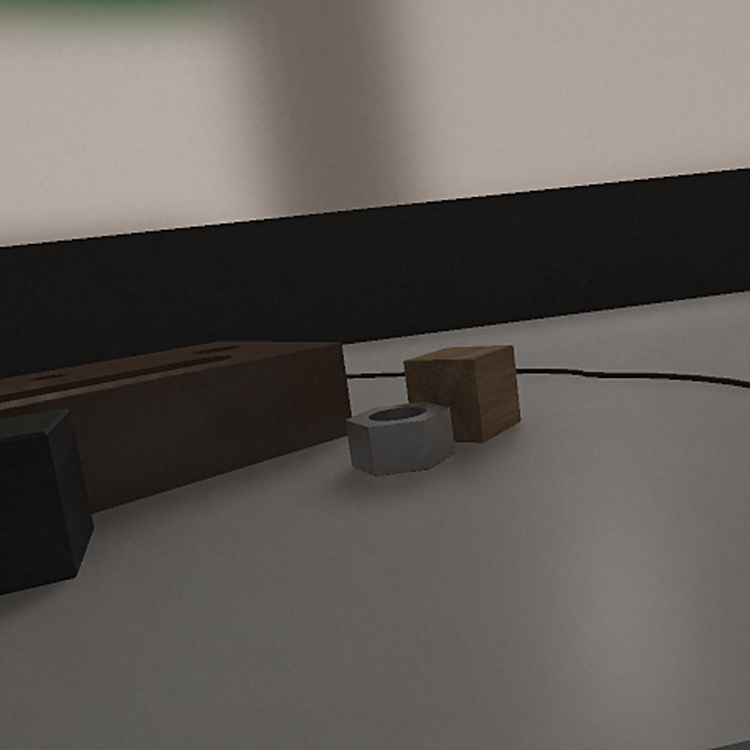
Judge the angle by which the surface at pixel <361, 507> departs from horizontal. 0°
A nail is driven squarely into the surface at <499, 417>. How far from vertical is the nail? 90°
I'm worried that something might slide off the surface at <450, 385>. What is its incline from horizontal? 90°
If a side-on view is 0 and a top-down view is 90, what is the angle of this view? 8°
